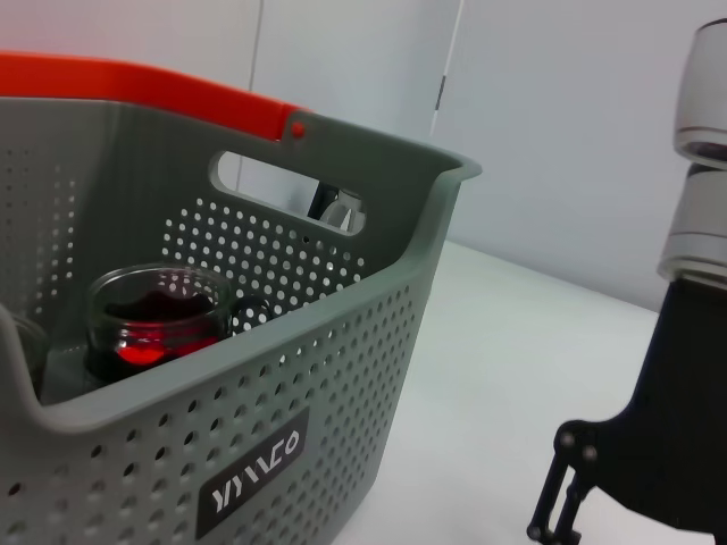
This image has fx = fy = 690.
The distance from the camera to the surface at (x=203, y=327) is thirty-five centimetres.
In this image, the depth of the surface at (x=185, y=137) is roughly forty-four centimetres.
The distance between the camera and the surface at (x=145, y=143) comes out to forty-four centimetres.
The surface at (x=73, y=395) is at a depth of forty-two centimetres.
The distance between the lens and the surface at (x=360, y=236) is forty centimetres.
